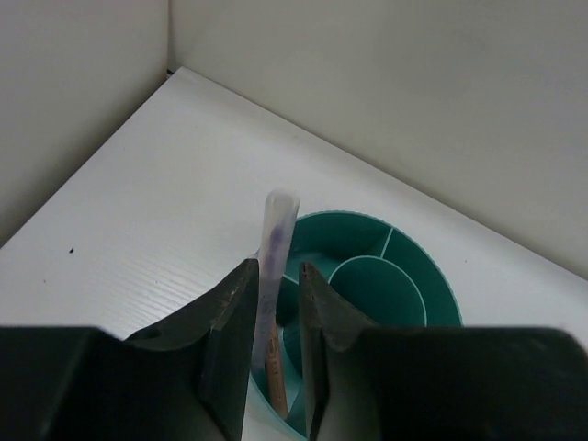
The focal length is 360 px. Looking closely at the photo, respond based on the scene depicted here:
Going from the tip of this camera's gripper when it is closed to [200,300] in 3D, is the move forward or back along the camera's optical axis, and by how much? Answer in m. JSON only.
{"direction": "back", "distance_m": 0.052}

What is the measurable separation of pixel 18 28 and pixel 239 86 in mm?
206

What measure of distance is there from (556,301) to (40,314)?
48.5cm

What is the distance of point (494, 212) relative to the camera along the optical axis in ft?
1.289

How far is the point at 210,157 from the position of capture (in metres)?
0.356

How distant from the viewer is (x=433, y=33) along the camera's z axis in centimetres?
27.5

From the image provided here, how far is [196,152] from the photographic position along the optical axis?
14.01 inches

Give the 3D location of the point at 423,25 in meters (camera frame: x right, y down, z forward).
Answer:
(0.102, -0.155, 0.273)

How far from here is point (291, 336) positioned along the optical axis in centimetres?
25.1

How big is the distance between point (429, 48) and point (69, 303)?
0.343m

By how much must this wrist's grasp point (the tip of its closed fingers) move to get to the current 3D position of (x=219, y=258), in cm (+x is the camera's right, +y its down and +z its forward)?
(-5.6, 1.1, 16.2)

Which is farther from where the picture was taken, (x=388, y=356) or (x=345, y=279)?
(x=345, y=279)

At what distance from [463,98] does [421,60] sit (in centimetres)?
5.1

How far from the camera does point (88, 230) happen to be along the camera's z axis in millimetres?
295

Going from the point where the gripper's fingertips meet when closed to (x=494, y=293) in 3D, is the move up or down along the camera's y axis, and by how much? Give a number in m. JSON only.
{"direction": "down", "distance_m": 0.052}

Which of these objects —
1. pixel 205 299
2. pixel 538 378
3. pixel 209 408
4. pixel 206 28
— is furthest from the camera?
pixel 206 28

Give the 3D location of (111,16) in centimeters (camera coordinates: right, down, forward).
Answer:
(-14.8, -17.3, 29.3)

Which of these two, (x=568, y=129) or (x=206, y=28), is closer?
(x=568, y=129)

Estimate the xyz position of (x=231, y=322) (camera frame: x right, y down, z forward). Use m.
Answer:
(-0.016, 0.026, 0.095)

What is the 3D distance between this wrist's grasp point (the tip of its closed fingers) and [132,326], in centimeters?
17.7

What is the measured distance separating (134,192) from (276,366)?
0.209 m

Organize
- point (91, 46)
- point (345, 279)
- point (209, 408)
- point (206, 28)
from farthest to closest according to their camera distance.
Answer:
point (206, 28), point (91, 46), point (345, 279), point (209, 408)

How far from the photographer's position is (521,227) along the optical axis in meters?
0.395

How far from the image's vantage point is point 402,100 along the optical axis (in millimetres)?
330

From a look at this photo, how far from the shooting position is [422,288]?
257mm

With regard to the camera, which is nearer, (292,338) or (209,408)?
(209,408)

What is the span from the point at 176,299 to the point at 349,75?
0.820ft
